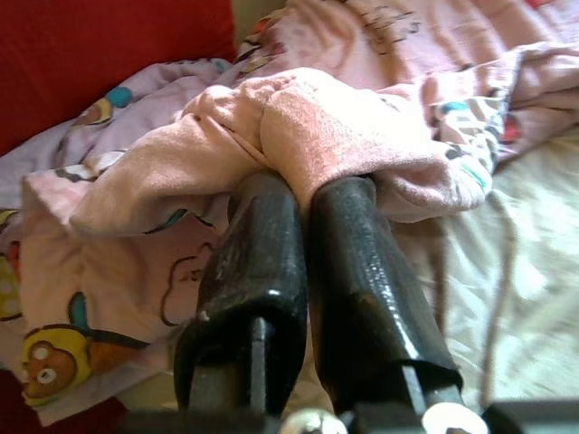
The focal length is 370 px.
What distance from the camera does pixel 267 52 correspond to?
635 millimetres

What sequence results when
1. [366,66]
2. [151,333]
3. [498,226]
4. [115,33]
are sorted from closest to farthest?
[151,333] < [498,226] < [115,33] < [366,66]

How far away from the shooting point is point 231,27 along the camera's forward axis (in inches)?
27.53

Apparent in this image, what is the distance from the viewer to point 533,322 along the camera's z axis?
1.101 feet

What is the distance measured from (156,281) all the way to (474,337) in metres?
0.302

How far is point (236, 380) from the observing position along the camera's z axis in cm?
6.9

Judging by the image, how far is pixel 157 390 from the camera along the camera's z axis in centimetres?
36.6

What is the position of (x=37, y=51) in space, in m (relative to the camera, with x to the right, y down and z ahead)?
(-0.275, -0.180, 0.397)

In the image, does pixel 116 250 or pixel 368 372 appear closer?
pixel 368 372

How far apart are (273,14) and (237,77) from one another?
0.305 meters

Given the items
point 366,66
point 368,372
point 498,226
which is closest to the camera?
point 368,372

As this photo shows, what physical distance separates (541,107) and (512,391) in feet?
1.129

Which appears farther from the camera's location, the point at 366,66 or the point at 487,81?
the point at 366,66

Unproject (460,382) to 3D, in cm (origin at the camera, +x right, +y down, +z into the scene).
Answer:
(3.5, 3.4, 7.1)

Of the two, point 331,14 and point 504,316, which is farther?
point 331,14

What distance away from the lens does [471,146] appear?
377 millimetres

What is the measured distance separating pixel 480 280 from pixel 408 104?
221mm

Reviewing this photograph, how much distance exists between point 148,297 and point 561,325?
0.388 m

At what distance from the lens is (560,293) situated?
13.70 inches

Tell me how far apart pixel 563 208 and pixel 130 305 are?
1.546 ft

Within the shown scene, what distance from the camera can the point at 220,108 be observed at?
0.343 feet

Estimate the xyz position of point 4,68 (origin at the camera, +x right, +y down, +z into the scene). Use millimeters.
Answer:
(-296, -154, 379)

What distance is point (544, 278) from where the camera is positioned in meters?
0.357
